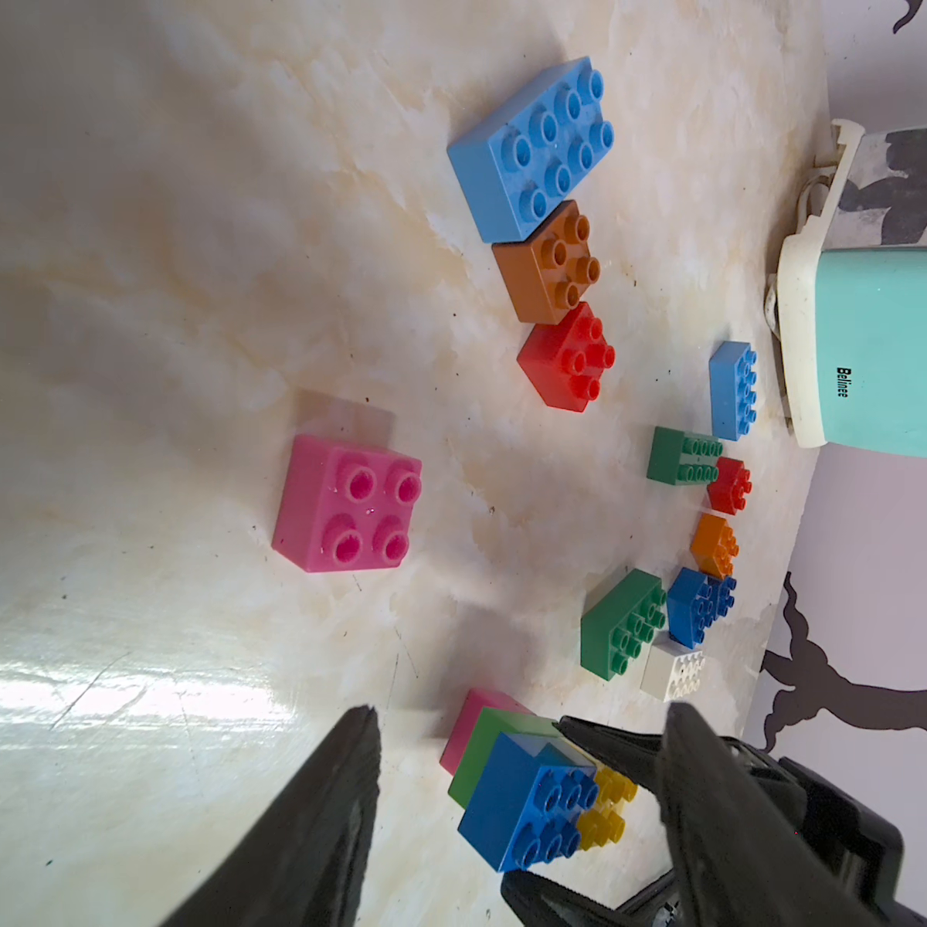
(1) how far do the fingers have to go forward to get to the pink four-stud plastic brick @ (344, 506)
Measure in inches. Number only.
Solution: 2.0
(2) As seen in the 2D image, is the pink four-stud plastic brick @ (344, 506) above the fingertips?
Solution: yes
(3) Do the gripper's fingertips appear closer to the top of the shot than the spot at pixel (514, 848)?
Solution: yes
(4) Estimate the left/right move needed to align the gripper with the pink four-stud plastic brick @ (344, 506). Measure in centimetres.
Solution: left: 4.4
